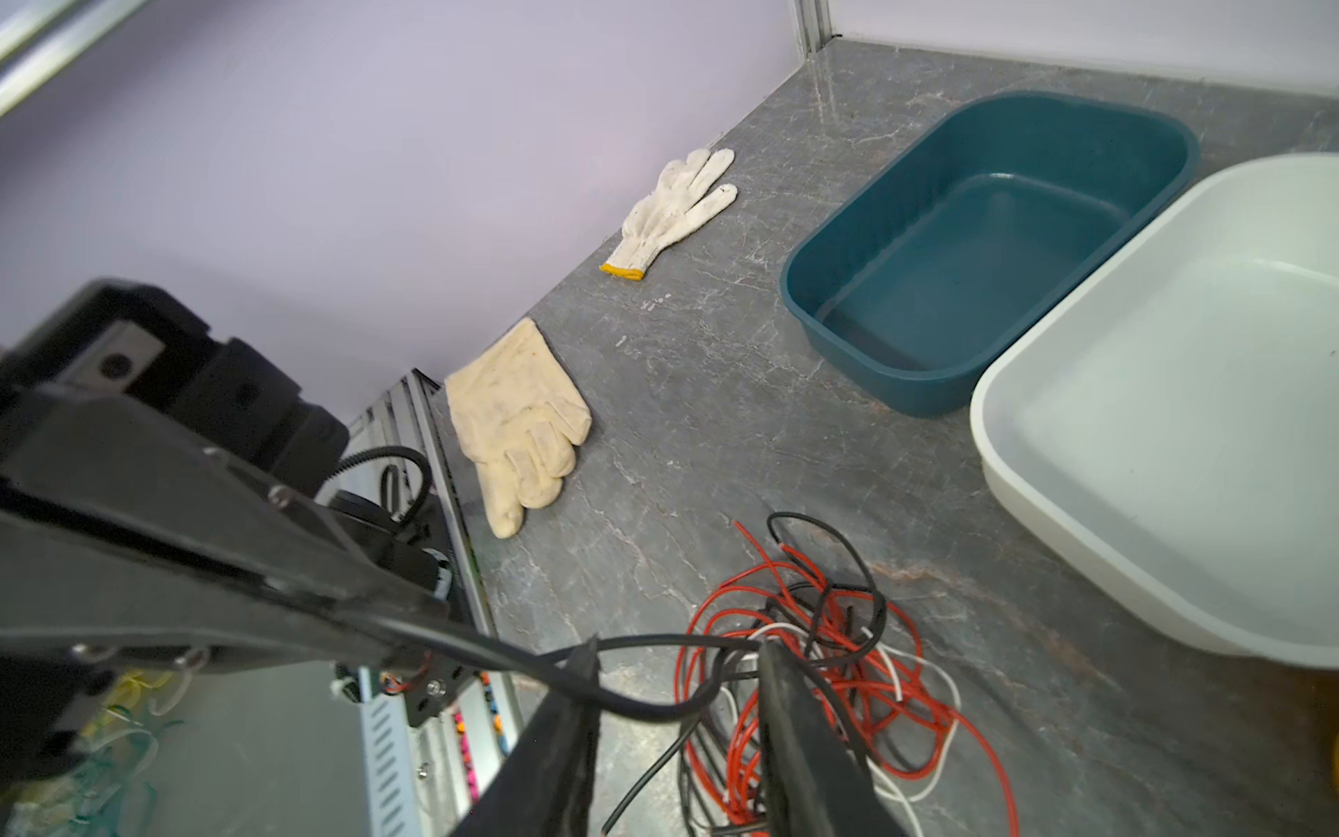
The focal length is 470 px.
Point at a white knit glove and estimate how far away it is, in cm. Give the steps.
Location: (671, 210)
Endpoints: (601, 266), (733, 154)
Size in pixels = sqrt((733 - 601)^2 + (266 - 154)^2) = 173 px
Real size: about 21.1 cm
Depth = focal length * real size / size in pixels = 470 * 21.1 / 173 = 57.3 cm
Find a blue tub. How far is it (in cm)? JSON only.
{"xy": [1034, 181], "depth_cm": 38.0}
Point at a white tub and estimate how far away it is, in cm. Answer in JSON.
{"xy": [1155, 413], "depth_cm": 27.3}
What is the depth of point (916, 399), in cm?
30.2
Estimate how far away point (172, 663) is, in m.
0.114
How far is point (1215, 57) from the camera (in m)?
0.387
